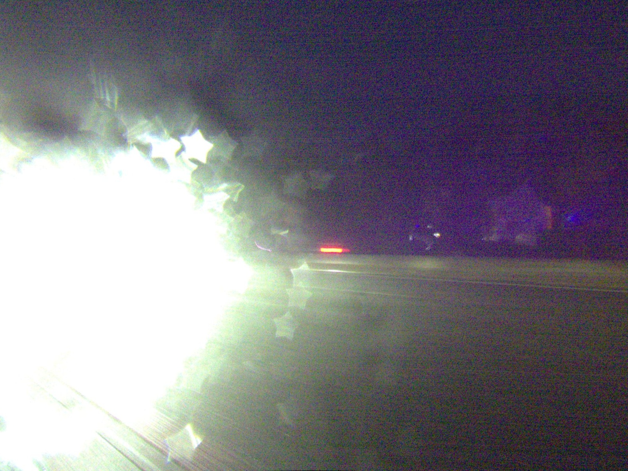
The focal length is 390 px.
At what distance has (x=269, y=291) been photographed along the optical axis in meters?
11.6

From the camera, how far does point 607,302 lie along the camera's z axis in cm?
845

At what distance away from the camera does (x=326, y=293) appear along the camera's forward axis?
36.0ft

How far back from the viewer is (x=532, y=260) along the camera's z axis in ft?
40.8

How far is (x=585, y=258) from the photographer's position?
13.9 meters

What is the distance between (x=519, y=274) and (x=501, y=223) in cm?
3777

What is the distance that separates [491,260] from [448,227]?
170ft

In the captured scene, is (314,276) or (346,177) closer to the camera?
(346,177)

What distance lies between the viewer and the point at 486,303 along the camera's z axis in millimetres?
8572

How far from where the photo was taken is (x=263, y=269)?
2053 centimetres

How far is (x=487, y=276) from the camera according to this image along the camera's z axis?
13149 mm

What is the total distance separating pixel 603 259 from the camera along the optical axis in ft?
44.3

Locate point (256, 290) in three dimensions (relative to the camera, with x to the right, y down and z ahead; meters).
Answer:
(-1.73, 1.61, 11.80)

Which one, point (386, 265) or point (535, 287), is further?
point (386, 265)

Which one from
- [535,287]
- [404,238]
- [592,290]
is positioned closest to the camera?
[592,290]

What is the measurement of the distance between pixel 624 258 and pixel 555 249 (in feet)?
5.55

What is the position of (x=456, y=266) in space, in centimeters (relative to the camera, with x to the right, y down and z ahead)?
(511, 109, 1399)

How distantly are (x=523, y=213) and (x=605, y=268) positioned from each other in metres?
41.3

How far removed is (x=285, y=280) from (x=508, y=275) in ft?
25.5

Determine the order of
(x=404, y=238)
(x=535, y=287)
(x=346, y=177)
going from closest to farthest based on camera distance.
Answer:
(x=346, y=177)
(x=535, y=287)
(x=404, y=238)

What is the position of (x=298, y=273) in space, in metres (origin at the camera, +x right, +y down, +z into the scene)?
(-0.67, 1.67, 17.66)

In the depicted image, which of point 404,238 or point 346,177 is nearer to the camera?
point 346,177

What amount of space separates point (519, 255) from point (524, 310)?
834 cm
